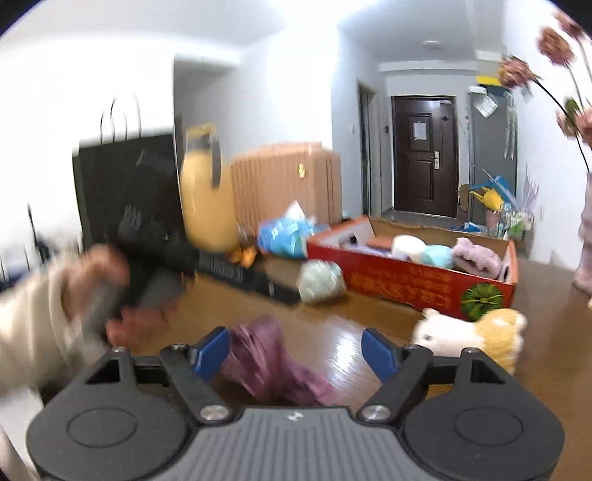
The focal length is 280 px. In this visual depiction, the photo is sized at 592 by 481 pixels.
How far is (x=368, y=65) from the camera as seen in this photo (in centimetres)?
322.0

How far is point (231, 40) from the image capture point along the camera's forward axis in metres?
2.624

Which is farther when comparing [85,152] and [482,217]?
[482,217]

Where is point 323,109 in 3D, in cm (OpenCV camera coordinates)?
(28.1, -169.5, 260.3)

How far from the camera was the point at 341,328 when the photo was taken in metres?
0.335

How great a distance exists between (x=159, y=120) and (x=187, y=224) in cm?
253.5

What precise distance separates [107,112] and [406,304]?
2.891 metres

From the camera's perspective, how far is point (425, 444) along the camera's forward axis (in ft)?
0.131

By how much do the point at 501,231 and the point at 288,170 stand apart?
76.47 inches

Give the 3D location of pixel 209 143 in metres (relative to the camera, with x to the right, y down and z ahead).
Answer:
(-0.195, -0.278, 0.551)

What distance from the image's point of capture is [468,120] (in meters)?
2.188

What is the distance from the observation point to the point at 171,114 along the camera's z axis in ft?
8.064

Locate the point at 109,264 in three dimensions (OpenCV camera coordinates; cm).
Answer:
(-14.3, -0.2, 17.4)

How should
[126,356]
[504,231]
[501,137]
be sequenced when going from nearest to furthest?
[126,356] < [504,231] < [501,137]

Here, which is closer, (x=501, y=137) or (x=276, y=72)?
(x=501, y=137)

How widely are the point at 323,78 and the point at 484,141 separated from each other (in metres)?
1.831

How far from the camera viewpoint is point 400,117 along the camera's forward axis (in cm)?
401.3

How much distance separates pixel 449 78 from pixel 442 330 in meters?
4.934

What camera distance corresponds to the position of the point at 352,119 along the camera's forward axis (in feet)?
9.957

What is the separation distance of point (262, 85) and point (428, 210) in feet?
10.885

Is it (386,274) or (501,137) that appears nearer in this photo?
(386,274)

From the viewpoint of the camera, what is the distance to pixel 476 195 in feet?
7.367

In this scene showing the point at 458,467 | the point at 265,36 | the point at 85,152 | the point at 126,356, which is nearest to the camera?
the point at 458,467
